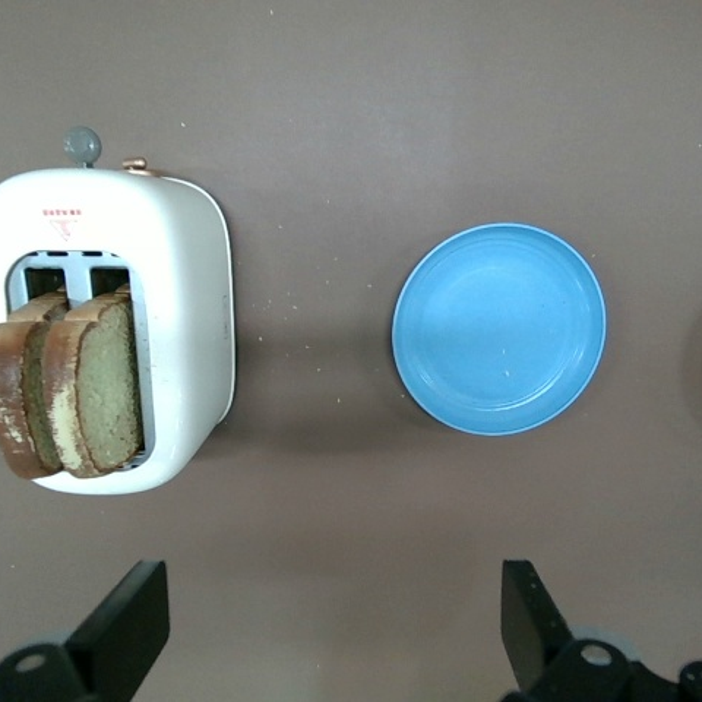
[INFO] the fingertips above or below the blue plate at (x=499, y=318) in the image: below
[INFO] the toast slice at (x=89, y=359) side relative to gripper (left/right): left
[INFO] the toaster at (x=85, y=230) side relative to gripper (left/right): left
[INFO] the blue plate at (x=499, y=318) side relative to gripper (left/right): right
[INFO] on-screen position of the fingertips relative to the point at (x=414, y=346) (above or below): below
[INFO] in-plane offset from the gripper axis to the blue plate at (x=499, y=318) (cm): 13.0 right; 6.6 up
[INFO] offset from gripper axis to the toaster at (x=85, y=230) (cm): 17.0 left; 12.5 up
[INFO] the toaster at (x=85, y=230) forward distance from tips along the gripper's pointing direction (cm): 20.0
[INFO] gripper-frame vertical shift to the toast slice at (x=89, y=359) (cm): 4.7 up
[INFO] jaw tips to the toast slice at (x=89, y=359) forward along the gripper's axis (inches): 6.6
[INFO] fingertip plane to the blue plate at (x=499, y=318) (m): 0.381
